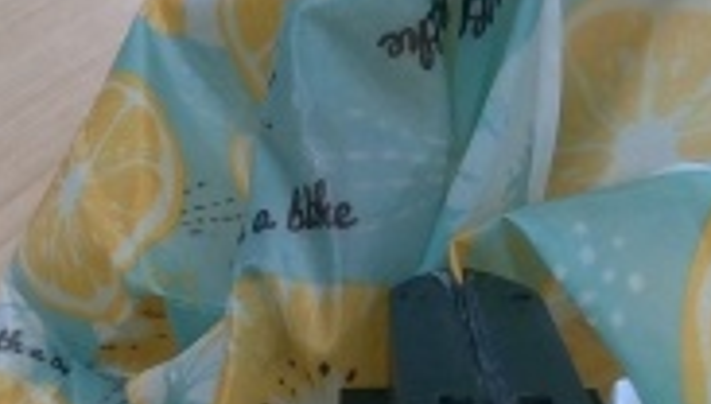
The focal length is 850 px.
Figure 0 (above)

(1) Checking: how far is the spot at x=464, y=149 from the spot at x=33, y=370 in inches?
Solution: 4.3 inches
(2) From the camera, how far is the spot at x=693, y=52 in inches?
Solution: 5.2 inches
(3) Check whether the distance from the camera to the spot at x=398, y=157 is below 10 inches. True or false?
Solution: True
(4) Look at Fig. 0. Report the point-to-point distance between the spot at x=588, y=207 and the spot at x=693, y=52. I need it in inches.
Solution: 1.8 inches
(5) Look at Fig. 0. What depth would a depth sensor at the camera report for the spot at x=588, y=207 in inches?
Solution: 4.0 inches
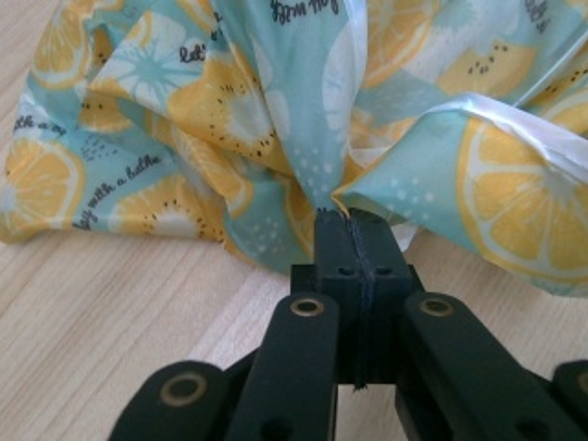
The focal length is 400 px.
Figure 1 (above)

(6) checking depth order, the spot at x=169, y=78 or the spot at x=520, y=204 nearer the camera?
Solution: The spot at x=520, y=204
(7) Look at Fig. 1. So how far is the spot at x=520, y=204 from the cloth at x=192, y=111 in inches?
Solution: 3.8 inches
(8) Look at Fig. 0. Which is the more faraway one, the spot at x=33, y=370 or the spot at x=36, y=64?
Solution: The spot at x=36, y=64
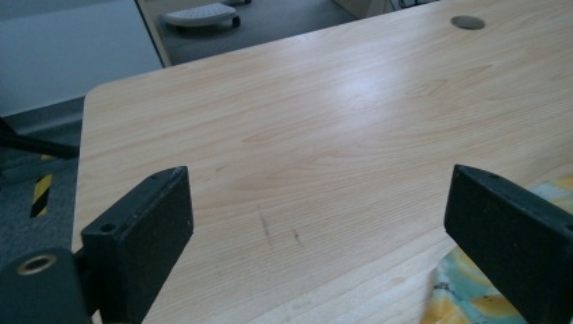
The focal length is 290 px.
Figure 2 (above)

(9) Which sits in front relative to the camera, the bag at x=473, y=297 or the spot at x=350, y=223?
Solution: The bag at x=473, y=297
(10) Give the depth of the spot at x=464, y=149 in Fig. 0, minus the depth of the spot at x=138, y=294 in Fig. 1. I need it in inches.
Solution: -1.2 inches
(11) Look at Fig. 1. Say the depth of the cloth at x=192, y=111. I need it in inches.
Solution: 4.9 inches
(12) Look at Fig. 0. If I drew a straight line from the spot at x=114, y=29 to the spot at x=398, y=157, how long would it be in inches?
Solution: 6.6 inches
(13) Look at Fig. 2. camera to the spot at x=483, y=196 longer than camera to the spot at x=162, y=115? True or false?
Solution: False
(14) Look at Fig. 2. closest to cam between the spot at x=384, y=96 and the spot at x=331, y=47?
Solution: The spot at x=384, y=96
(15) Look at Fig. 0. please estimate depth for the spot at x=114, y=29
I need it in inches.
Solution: 10.0 inches
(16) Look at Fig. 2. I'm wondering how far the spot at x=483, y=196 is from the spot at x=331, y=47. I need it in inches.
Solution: 14.8 inches
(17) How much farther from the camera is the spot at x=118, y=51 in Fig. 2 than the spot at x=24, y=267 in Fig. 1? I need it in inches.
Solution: 39.7 inches
